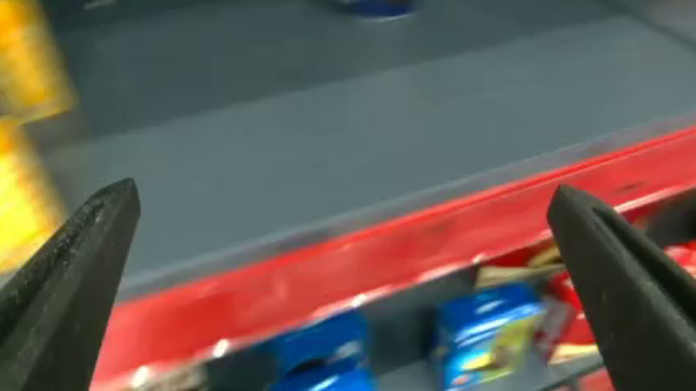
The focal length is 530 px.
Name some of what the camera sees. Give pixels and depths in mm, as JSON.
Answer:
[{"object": "red-edged grey shelf", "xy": [433, 110], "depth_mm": 314}]

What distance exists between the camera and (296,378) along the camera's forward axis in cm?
50.4

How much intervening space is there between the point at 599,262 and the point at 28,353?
0.10 m

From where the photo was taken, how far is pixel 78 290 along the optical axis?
87mm

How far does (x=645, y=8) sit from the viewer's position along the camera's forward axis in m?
0.42

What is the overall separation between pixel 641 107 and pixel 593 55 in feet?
0.18

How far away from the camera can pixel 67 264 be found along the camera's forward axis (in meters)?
0.09

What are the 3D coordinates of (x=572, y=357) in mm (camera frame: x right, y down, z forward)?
(273, 199, 658)

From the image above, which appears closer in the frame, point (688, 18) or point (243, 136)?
point (243, 136)

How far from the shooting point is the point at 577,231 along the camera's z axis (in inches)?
4.65

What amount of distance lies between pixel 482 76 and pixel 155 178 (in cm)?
20.7

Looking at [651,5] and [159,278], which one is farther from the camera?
[651,5]

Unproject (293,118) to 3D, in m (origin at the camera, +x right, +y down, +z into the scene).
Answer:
(-0.032, -0.043, 0.301)

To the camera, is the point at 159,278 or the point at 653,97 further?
the point at 653,97

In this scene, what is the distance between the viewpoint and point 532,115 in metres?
0.32

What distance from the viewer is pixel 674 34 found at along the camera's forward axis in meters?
0.39

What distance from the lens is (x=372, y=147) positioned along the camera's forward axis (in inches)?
11.33

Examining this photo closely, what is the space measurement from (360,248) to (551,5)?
270 millimetres
